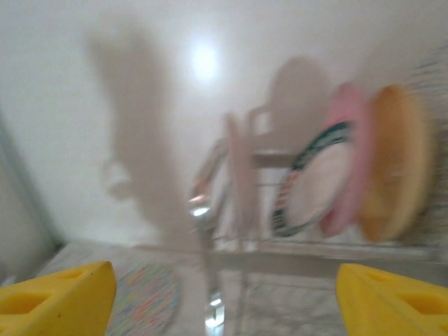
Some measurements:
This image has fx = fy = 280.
For the tan-orange plate @ x=395, y=160 versus the dish rack @ x=245, y=256 in the camera frame, the vertical direction is up.
In this photo, the way the tan-orange plate @ x=395, y=160 must go, left or right, to reach the dish rack @ x=245, y=256 is left.
As seen in the photo, from the gripper the pink plate @ x=361, y=155 is off to the right.
The teal-rimmed plate @ x=315, y=189 reaches the tan-orange plate @ x=395, y=160 after moving, by the camera's directions, 4.8 centimeters to the right, 3.6 centimeters up and 10.2 centimeters back.
